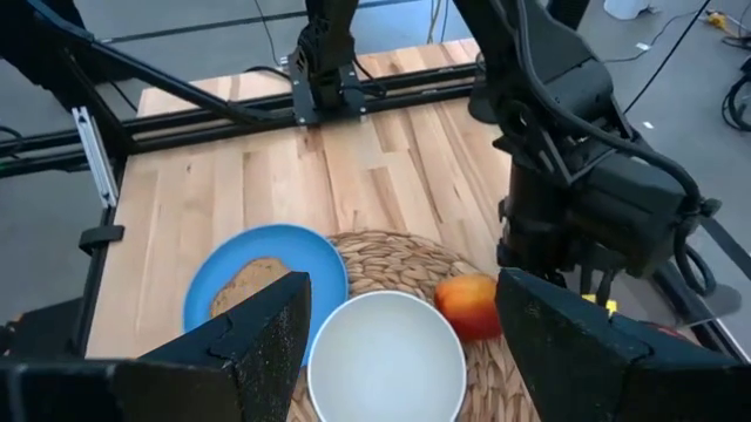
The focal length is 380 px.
Q: distance camera the bowl at [387, 359]
Report lengths in centimetres.
A: 41.0
